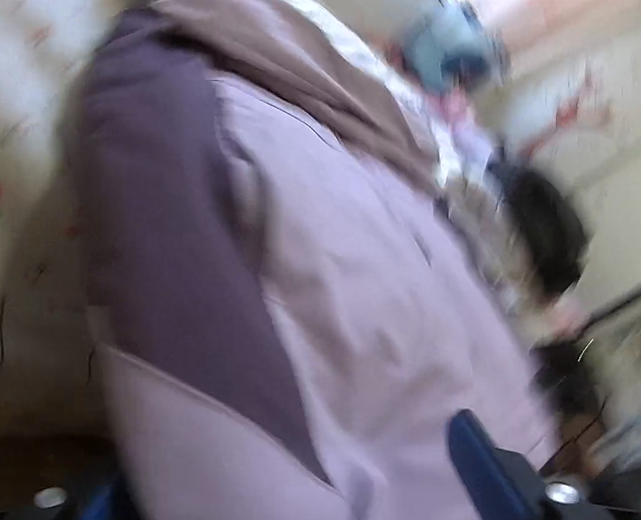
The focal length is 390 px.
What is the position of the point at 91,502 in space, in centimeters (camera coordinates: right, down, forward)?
(-5.1, 5.2, 6.2)

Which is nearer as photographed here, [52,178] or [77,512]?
[77,512]

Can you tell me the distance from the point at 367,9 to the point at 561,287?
1188 millimetres

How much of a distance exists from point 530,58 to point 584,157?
0.53 m

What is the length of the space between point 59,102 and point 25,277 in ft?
0.33

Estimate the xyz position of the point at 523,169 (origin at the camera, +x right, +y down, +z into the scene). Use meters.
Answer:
(0.429, -0.205, 0.733)

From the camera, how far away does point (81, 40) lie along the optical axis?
207 millimetres

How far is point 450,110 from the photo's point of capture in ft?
4.21

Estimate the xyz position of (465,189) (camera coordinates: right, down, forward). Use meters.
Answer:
(0.327, -0.167, 0.831)

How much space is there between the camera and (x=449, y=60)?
1424 millimetres

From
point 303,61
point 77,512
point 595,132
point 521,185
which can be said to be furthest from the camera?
point 595,132

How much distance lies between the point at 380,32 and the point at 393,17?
89 millimetres

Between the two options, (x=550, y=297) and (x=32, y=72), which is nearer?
(x=32, y=72)

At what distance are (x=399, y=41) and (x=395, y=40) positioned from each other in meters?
0.02

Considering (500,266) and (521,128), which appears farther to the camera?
(521,128)

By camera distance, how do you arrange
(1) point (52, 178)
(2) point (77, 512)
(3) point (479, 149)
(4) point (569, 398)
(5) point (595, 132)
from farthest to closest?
(5) point (595, 132), (3) point (479, 149), (4) point (569, 398), (1) point (52, 178), (2) point (77, 512)

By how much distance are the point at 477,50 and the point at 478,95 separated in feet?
1.19

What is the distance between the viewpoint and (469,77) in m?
1.52

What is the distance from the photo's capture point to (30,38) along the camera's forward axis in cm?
16.3

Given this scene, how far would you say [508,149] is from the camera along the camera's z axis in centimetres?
179.8

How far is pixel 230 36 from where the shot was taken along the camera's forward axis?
254 mm

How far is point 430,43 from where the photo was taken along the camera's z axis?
1347mm

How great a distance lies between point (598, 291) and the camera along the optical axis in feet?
4.59
